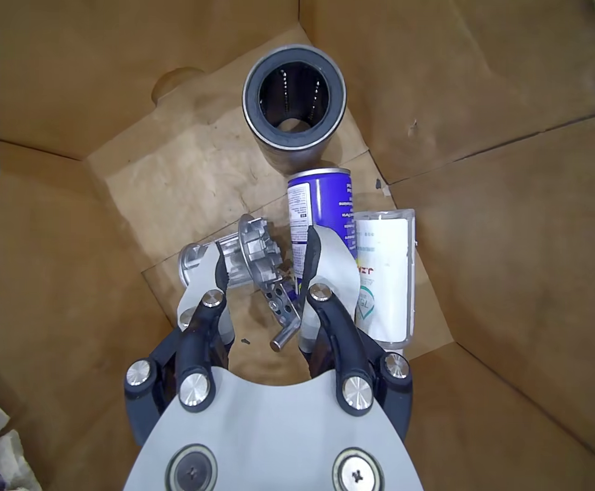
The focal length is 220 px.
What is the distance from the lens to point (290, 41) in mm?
168

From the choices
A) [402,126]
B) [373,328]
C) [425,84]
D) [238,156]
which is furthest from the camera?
[238,156]

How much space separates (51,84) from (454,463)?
309mm

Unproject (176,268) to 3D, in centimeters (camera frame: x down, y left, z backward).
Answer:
(2.5, 9.4, -19.7)

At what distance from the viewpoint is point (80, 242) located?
0.160m

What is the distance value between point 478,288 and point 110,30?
0.808 ft

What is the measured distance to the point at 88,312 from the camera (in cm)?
14.3

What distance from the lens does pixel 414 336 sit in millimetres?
184

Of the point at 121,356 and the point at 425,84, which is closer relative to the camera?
the point at 425,84

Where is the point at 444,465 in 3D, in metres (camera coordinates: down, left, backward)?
(0.121, -0.088, -0.108)

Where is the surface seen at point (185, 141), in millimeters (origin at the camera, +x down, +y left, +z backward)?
(-81, 81, -184)

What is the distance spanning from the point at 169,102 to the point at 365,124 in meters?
0.157

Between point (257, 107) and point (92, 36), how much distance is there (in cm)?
9.6

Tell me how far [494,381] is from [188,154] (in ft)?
0.910

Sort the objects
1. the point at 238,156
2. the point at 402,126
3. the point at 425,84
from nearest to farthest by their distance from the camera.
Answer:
the point at 425,84 < the point at 402,126 < the point at 238,156

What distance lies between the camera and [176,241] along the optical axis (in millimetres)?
194

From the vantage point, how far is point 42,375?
0.105m

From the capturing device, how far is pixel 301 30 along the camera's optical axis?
0.167 meters

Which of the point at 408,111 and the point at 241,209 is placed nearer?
the point at 408,111

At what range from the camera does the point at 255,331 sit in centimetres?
19.4

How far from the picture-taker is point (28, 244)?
0.127 metres

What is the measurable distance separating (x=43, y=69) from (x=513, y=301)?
0.268 metres

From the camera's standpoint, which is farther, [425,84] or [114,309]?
[114,309]
